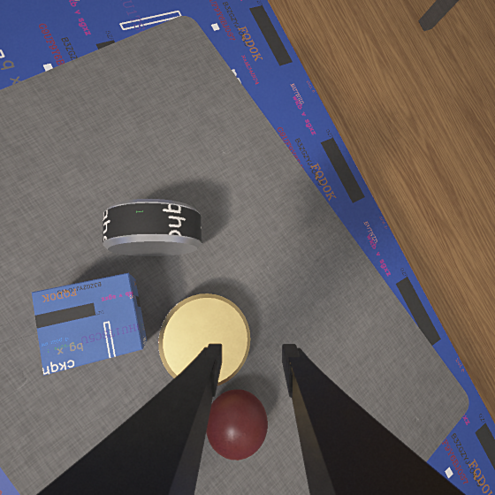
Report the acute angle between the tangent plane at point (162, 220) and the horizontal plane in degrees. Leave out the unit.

10

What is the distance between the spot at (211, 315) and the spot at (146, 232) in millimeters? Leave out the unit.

100

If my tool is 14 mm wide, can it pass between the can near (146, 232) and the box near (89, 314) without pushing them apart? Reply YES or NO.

YES

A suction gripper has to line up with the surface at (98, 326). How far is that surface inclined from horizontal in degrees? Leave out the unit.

0

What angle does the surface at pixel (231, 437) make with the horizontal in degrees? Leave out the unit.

22

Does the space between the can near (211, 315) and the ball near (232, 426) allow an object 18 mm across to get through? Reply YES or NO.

NO

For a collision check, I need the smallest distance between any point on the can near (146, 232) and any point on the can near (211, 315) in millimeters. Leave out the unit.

41

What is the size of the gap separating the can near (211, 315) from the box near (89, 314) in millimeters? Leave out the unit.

11

